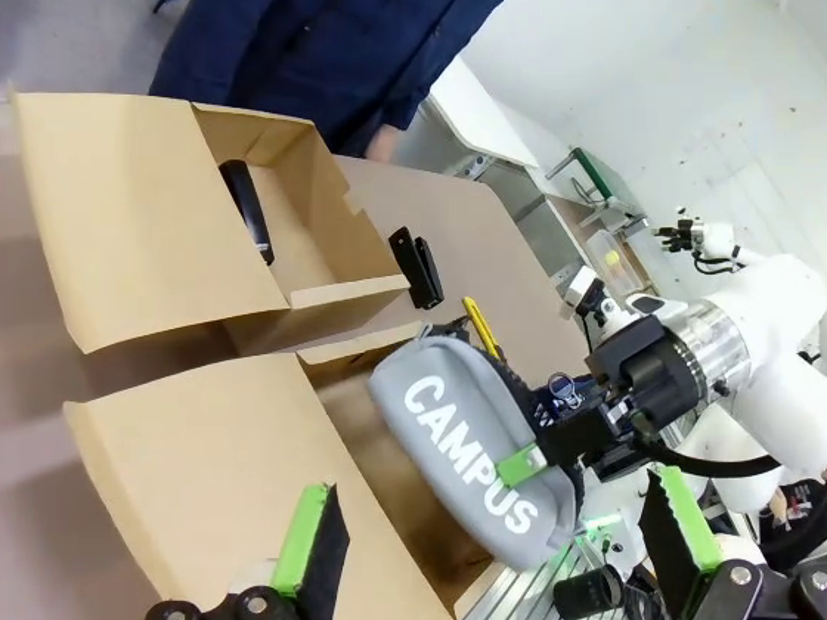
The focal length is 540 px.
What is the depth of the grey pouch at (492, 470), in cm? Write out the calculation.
Actual size ~ 20.8 cm
Edge pixels: (406, 346), (552, 556)
Size in pixels = sqrt((552 - 406)**2 + (556 - 346)**2) = 256 px
Depth = focal length * actual size / size in pixels = 540 * 20.8 / 256 = 43.9 cm
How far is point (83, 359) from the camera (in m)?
0.335
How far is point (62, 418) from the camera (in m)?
0.302
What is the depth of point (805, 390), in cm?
41.8
